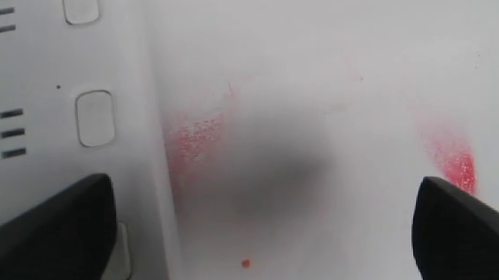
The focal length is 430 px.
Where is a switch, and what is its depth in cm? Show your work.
Pixel: (94, 105)
Endpoints: (92, 92), (98, 146)
Size in pixels = sqrt((98 - 92)^2 + (146 - 92)^2) = 54 px
Actual size ≈ 1.8 cm
Depth = focal length * actual size / size in pixels = 430 * 1.8 / 54 = 14.3 cm
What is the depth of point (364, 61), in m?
0.178
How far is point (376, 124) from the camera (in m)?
0.172
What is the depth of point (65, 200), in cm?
9.8
